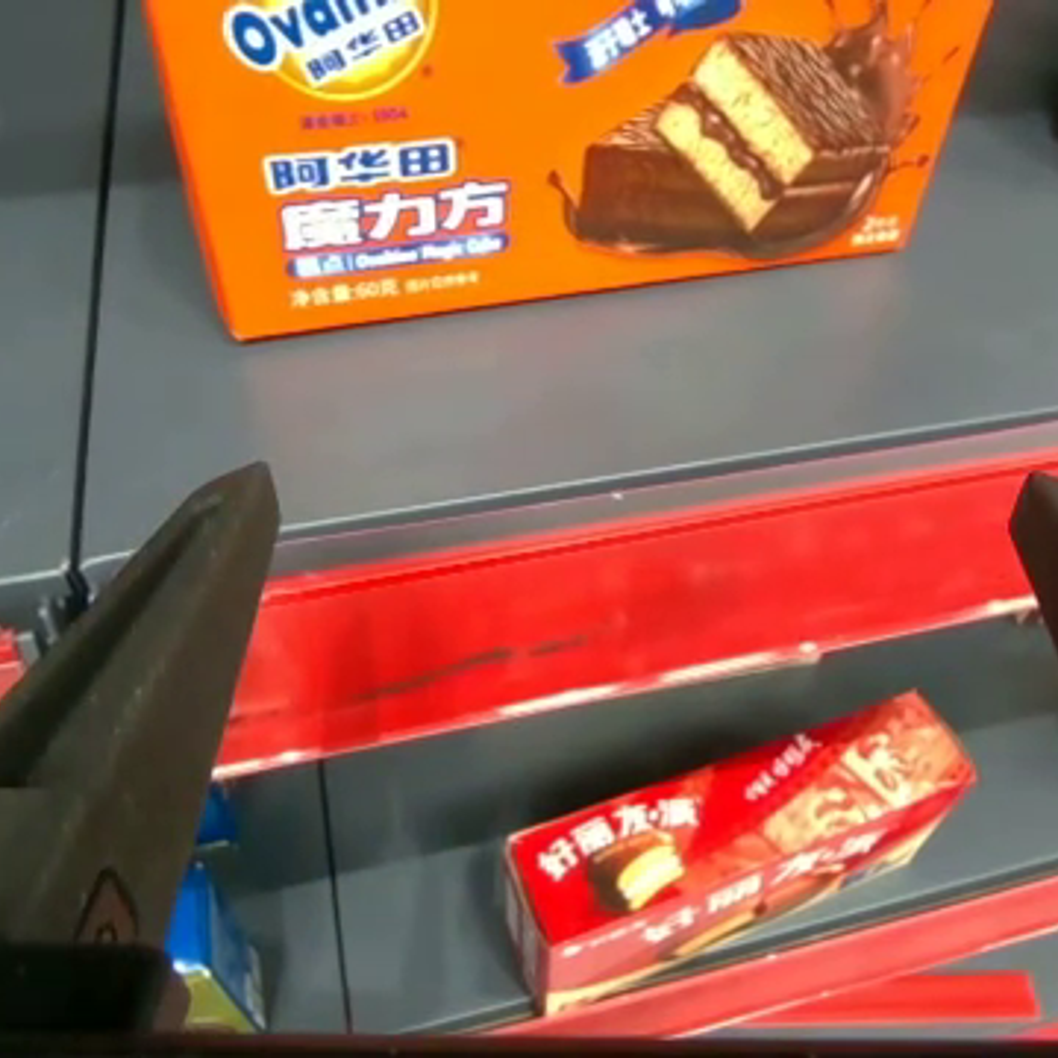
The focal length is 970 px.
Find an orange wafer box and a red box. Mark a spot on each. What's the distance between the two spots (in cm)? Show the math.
Orange wafer box: at (562, 148), depth: about 21.4 cm
Red box: at (750, 839), depth: about 47.1 cm
Difference in the image plane: about 25.3 cm
Depth difference = 47.1 - 21.4 = 25.7 cm
Total distance = sqrt(difference in the image plane^2 + depth difference^2) = sqrt(25.3^2 + 25.7^2) = 36.1 cm
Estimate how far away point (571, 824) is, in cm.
47.0
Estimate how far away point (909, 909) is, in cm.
56.7
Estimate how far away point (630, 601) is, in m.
0.211
